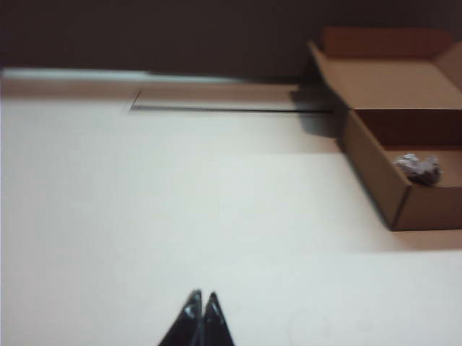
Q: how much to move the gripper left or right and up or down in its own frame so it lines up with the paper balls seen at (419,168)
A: You'd move 24 cm right and 12 cm down.
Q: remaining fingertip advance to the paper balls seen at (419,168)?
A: 32 cm more.
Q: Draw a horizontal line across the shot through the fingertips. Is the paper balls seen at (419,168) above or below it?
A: In the shot, the paper balls seen at (419,168) is above the fingertips.
